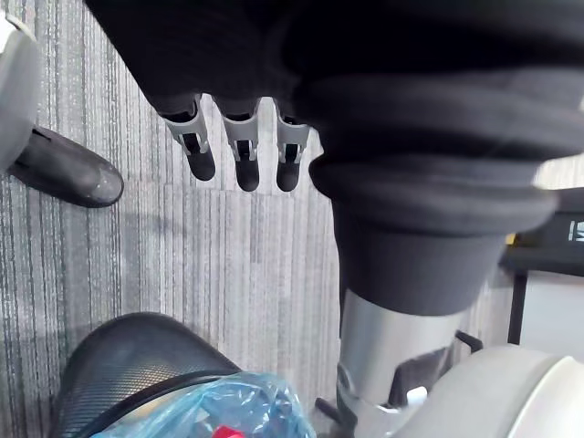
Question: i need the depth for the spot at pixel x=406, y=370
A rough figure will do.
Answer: 8 cm.

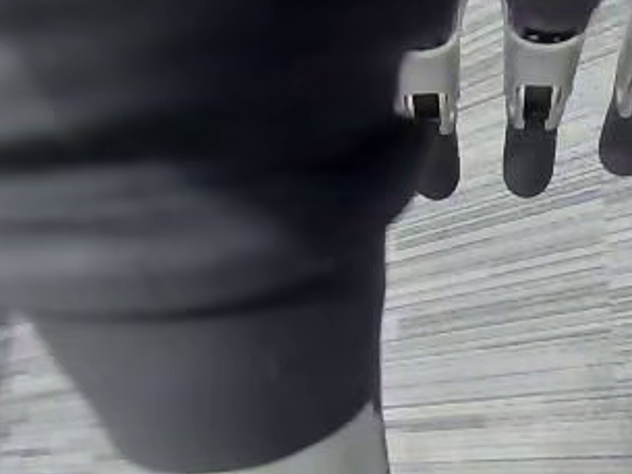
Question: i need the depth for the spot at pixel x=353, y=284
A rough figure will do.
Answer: 6 cm.

